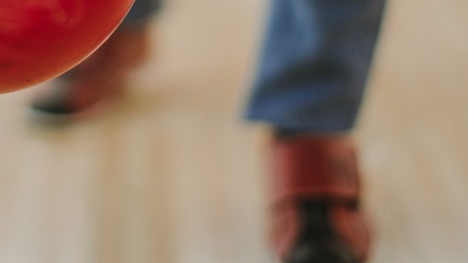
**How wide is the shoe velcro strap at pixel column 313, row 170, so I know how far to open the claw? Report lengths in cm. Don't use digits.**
eight centimetres

